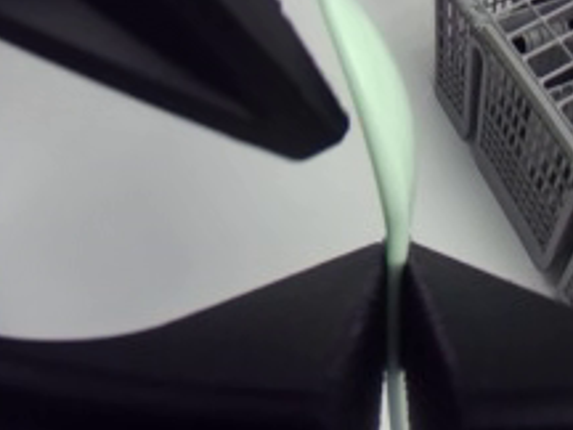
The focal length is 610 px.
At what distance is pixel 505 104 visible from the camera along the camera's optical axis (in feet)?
0.92

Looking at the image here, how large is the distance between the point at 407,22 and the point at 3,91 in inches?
13.40

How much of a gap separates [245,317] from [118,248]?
1.072ft

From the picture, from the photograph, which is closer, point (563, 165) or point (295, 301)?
point (295, 301)

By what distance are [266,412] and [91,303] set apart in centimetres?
34.2

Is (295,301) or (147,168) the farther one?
(147,168)

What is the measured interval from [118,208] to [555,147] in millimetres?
274

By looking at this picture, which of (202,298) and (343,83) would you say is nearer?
(202,298)

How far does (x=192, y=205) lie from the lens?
381mm

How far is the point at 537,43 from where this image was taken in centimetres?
26.1

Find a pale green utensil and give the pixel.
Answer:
(383, 155)

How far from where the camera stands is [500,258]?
32.4 centimetres

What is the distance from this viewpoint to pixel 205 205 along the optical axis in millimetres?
379

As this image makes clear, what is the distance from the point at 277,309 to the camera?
7.0 centimetres

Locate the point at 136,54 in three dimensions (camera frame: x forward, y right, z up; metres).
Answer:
(0.060, -0.016, 0.016)

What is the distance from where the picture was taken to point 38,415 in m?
0.05

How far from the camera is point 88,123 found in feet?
1.42

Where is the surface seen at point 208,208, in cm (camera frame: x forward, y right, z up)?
(37.8, -4.9, 0.3)
